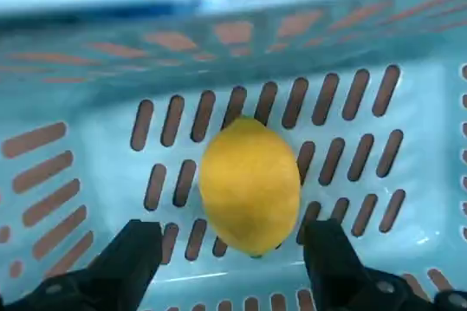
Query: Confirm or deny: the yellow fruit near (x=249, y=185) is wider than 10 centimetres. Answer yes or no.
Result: no
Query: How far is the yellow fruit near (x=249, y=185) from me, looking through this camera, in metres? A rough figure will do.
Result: 0.19
